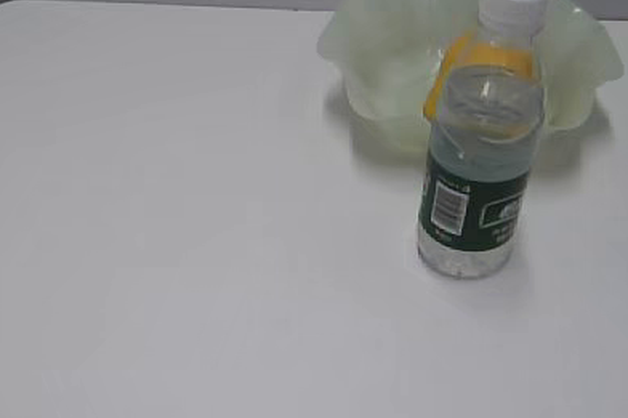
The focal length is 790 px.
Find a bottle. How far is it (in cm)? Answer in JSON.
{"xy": [486, 100], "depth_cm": 39.5}
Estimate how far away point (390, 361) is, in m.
0.433
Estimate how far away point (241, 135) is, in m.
0.562
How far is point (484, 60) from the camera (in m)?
0.394
